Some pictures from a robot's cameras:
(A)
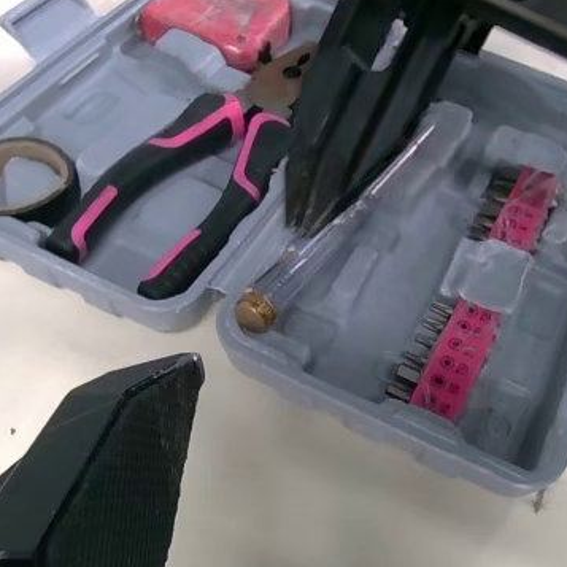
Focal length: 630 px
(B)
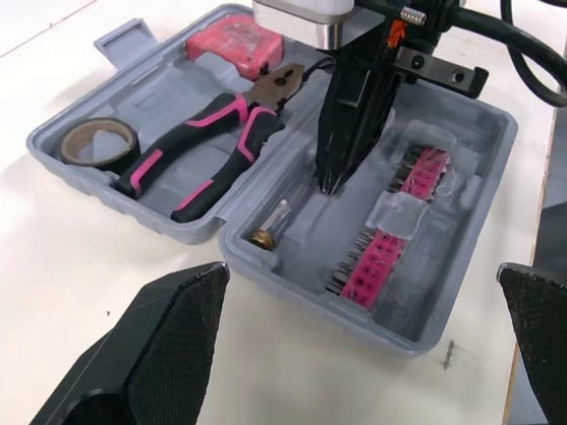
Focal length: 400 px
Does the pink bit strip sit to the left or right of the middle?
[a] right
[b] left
[a] right

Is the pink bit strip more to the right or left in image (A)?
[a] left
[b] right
[b] right

